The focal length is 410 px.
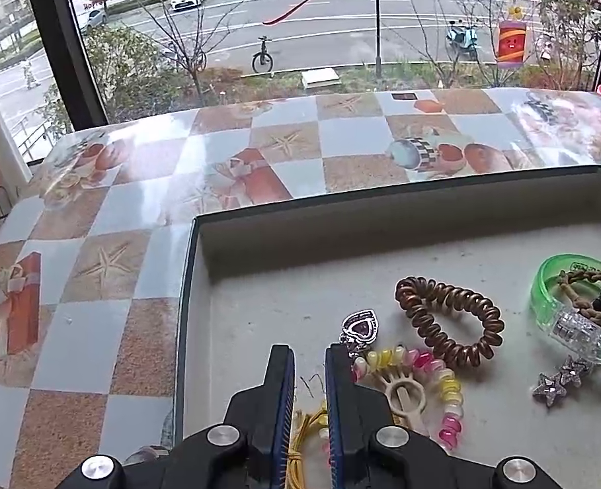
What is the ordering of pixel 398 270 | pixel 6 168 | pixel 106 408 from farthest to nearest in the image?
pixel 6 168
pixel 398 270
pixel 106 408

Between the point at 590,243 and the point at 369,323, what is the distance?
170mm

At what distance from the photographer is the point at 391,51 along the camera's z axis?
3.488 feet

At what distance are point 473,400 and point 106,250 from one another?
0.26 m

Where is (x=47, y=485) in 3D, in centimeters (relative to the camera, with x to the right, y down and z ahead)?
(-13.3, 12.4, 15.6)

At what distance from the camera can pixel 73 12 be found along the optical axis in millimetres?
875

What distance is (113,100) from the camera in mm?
1111

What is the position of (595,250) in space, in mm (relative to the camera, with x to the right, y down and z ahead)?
(199, 3, 224)

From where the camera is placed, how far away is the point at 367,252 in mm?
244

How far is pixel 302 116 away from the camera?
1.263 feet

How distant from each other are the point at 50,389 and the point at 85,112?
1.07m

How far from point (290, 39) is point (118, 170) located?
850 mm

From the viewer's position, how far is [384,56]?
1.07 metres

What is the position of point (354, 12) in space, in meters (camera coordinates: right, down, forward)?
(0.141, -0.629, 0.976)

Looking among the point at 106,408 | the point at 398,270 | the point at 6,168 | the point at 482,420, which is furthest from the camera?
the point at 6,168

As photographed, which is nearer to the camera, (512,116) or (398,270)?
(398,270)

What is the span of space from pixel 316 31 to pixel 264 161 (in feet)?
2.81

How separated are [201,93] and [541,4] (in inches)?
42.42

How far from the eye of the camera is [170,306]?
9.24 inches

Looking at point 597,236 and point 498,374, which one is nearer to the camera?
point 498,374

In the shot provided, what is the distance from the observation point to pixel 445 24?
1.00m

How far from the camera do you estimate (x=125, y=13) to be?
91.7 cm

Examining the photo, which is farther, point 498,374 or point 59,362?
point 59,362
